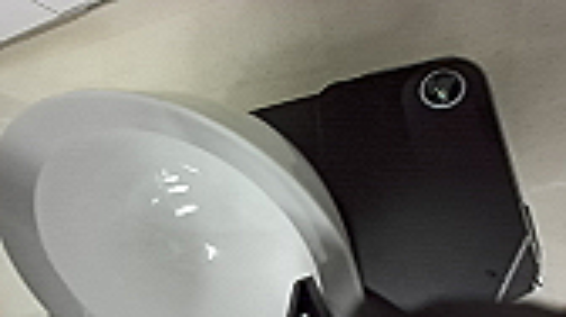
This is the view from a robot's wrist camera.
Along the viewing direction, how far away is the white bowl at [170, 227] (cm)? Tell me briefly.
Measured from the camera, the white bowl at [170, 227] is 19.9 cm away.
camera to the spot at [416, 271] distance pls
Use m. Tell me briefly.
In this image, the depth of the spot at [416, 271] is roughly 0.375 m.
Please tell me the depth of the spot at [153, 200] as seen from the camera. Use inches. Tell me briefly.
The spot at [153, 200] appears at a camera distance of 7.7 in.
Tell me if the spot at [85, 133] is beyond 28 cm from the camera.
No
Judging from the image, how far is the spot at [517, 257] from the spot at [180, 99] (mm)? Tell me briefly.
distance from the spot at [517, 257] to the spot at [180, 99] is roughly 379 mm
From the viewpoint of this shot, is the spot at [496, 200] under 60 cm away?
Yes
